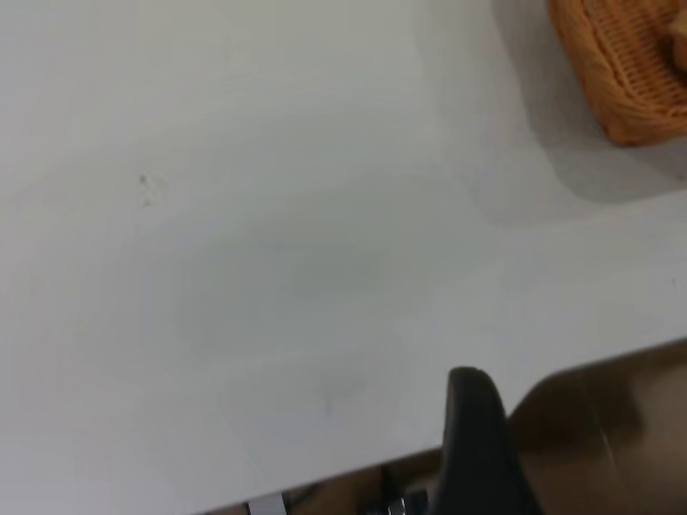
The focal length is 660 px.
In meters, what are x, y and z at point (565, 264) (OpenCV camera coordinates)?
(0.133, 0.000, 0.411)

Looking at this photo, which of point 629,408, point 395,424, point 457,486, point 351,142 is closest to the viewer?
point 457,486

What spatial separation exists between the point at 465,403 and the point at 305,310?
30.6 cm

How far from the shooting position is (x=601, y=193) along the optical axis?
1.406 feet

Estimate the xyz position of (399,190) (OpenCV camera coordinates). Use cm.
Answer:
(3.3, -5.0, 44.2)

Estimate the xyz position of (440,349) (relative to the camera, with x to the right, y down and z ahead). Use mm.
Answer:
(54, 51, 396)

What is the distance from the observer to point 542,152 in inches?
17.45

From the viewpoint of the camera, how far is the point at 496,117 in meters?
0.457

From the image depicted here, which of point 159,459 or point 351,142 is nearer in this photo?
point 159,459

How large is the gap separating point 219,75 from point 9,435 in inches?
11.12

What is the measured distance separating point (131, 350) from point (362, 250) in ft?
0.517

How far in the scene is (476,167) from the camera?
44.4cm

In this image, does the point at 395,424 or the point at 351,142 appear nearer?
the point at 395,424

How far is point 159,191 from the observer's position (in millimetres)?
457

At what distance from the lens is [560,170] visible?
1.435 feet

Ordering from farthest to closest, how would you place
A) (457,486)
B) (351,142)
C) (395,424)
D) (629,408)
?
(629,408)
(351,142)
(395,424)
(457,486)

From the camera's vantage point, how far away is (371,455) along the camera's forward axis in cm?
37.5

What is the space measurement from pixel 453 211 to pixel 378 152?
6.9 centimetres

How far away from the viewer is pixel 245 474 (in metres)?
0.376

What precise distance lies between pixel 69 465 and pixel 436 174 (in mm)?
290

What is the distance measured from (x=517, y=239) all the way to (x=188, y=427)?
23.3cm

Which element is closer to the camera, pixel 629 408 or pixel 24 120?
pixel 24 120

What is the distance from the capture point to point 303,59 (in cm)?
49.4
